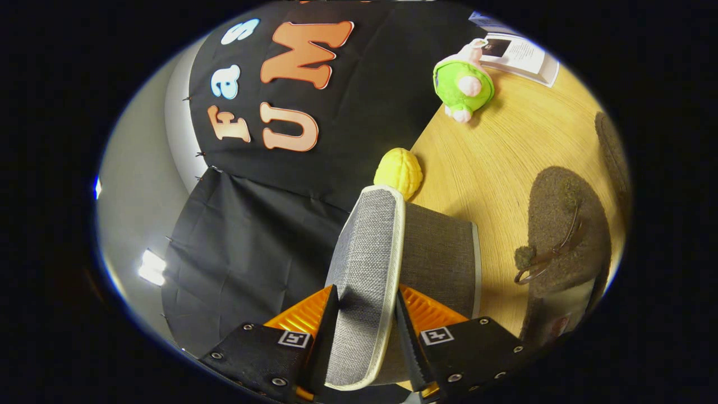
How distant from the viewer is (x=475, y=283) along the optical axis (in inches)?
7.33

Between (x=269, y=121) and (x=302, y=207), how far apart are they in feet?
1.86

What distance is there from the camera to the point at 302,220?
987 mm

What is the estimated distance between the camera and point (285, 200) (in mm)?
1008

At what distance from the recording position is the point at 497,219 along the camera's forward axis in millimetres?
202

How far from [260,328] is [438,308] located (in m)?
0.11

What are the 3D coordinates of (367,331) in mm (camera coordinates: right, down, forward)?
(3, 102, 105)

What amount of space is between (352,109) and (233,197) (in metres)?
0.94

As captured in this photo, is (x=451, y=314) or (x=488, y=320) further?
(x=451, y=314)

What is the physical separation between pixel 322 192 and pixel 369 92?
2.364ft

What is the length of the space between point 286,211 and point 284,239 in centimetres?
19.3

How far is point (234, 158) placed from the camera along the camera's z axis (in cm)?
91.8

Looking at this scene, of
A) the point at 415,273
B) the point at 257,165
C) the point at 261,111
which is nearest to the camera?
the point at 415,273

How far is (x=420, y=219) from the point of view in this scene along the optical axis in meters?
0.19

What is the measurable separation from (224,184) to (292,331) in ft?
4.39

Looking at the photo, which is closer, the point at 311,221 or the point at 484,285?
the point at 484,285

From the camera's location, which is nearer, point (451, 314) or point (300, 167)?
point (451, 314)

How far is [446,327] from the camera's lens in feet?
0.22

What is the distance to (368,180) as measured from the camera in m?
0.92

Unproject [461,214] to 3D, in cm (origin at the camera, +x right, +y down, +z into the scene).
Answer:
(16.9, 0.9, 28.5)

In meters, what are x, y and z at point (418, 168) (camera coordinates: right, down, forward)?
(0.142, -0.124, 0.456)

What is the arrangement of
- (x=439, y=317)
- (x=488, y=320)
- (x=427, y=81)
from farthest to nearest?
1. (x=427, y=81)
2. (x=439, y=317)
3. (x=488, y=320)

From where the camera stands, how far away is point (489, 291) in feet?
0.55
